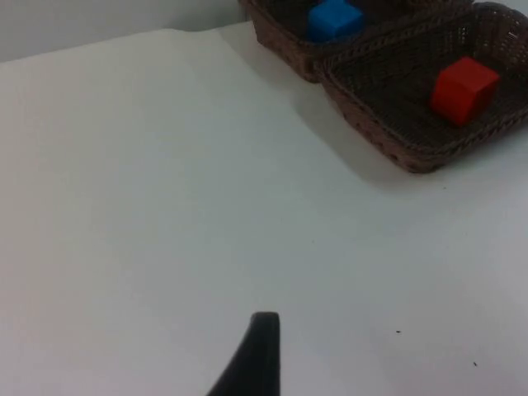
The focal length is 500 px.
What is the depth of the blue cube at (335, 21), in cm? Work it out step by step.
Physical size: about 7.0 cm
Edges: (308, 21), (364, 21)
Size in pixels = 364 - 308 = 56 px
Distance from the camera = focal length * physical size / size in pixels = 500 * 7.0 / 56 = 62.5 cm
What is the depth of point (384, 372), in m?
0.408
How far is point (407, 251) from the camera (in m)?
0.486
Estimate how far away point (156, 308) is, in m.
0.445
